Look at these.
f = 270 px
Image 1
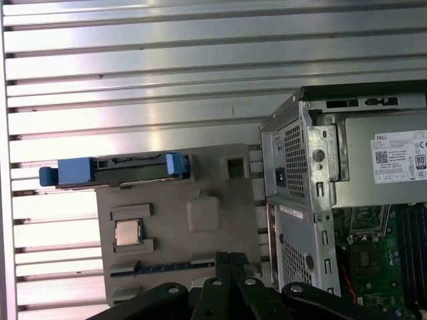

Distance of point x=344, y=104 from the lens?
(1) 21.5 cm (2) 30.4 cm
1
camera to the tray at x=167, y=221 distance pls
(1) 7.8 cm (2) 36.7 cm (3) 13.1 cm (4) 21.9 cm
2
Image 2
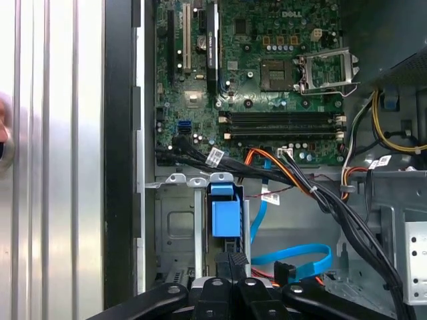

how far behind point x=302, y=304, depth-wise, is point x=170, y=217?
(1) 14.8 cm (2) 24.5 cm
2
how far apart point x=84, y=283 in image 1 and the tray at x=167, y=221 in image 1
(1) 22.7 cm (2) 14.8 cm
2
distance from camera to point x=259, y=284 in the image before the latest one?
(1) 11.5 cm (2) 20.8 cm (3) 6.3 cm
1
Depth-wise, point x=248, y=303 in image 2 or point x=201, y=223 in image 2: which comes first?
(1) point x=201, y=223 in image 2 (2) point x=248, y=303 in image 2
2
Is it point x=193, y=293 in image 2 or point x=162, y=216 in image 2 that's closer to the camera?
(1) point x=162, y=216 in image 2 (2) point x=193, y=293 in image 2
2
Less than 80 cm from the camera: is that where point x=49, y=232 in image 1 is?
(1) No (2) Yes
2
